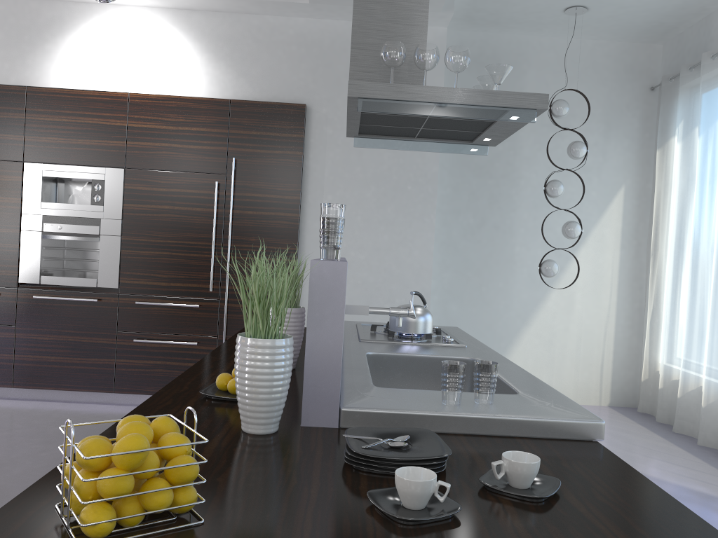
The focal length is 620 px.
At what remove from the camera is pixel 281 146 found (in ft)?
16.3

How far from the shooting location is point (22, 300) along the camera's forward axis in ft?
16.2

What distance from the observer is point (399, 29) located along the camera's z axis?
3.07 m

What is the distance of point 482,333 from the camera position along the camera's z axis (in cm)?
597

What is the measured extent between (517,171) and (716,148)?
65.5 inches

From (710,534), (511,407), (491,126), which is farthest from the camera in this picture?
(491,126)

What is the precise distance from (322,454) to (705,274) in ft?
14.8

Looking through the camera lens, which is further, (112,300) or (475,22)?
(475,22)

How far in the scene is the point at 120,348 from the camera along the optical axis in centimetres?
497

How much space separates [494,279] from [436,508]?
4.97m

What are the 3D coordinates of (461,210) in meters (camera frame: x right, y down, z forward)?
(0.97, -0.56, 5.94)

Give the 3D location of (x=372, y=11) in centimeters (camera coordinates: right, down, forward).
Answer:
(7, -127, 306)

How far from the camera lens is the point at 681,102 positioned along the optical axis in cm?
534

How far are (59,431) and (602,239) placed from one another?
4917mm

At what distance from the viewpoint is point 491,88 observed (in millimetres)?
3202

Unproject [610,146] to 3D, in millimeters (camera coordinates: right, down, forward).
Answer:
(2409, -1179, 5959)

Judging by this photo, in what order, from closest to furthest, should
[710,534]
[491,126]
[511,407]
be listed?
[710,534] < [511,407] < [491,126]

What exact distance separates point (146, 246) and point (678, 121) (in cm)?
466

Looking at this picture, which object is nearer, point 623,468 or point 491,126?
point 623,468

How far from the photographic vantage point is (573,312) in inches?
236

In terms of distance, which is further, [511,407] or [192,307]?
[192,307]

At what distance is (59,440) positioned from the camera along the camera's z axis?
160 inches

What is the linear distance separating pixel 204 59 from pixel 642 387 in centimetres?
480
